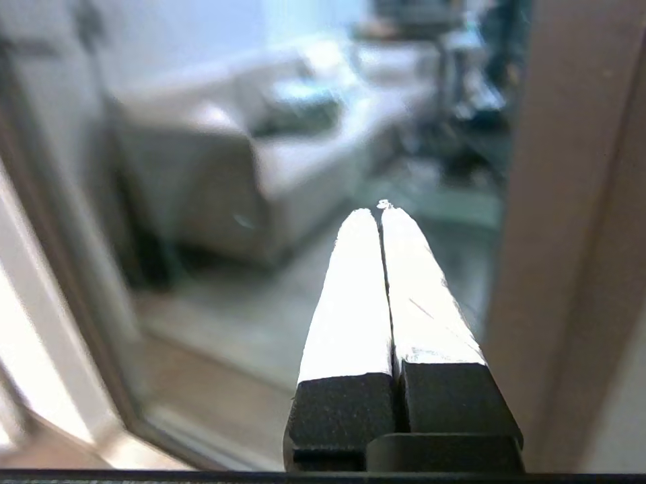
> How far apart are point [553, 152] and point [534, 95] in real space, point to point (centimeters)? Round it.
5 cm
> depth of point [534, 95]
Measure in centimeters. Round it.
35 cm
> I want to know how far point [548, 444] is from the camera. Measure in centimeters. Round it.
57 cm
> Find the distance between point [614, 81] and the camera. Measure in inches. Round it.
13 in
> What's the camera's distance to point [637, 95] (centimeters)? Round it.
33 cm
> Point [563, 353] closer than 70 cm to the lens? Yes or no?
Yes
